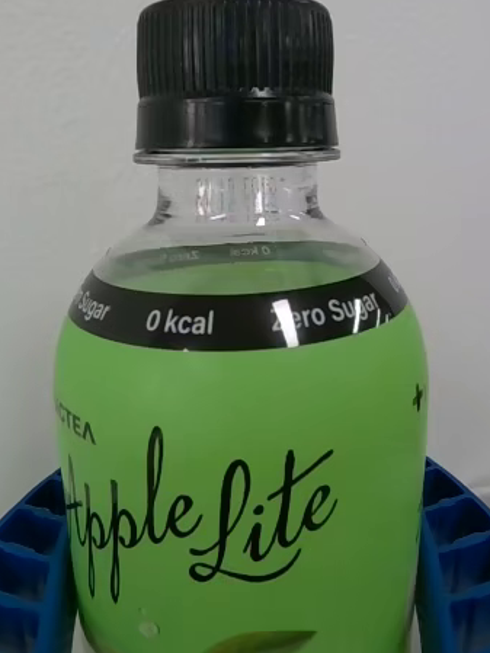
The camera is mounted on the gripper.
> Check: the point at (371, 13) nearer than 52 cm to camera?
Yes
> Taking depth into account, what's the distance between the point at (118, 7) and the point at (22, 76)? Measure in cm. Tell me briefly.
About 4.5 cm.
> So how far away from us is the point at (436, 394) in this picture? Measure in cm. Answer in a sentence.
I'd say 31.6 cm.
> does the camera sit more than 10 cm from the point at (22, 76)
Yes
> Distance of the point at (7, 213) from the lens? Measure in cm. Tell me briefly.
Around 22.0 cm.
> Find the depth of the point at (50, 102). Measure in cm. Answer in a sentence.
Its depth is about 21.3 cm.
> Roughly how far is the point at (50, 102) from the point at (58, 93) in the actual scene? Measure in cm. Tell me briefly.
~0.5 cm
> Where along the depth axis is the point at (58, 93), counting from the camera? Measure in cm. Tell me briefly.
21.3 cm, roughly.
